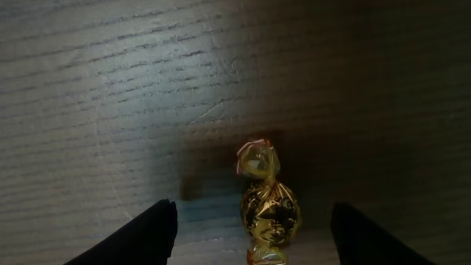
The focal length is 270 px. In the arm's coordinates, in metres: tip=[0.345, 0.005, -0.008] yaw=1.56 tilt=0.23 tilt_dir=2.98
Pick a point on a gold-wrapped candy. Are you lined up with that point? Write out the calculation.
Gold-wrapped candy: at (269, 206)
Where the gripper would land: (258, 202)
Offset right in the image: about 0.004 m
Offset up in the image: about 0.002 m
Image right, in the arm's axes = (cos(yaw), sin(yaw)) = (cos(1.56), sin(1.56)) = (0.011, 1.000)
Image up, in the arm's axes = (-sin(yaw), cos(yaw)) = (-1.000, 0.011)
Move = offset right * image right + offset up * image up = 0.004 * (0.011, 1.000) + 0.002 * (-1.000, 0.011) = (-0.002, 0.004) m
New position = tip + move = (0.345, 0.005) + (-0.002, 0.004) = (0.343, 0.009) m
Distance to move = sqrt((-0.002)^2 + 0.004^2) = 0.004 m
Lined up (within 0.02 m)? 0.004 < 0.02, so yes
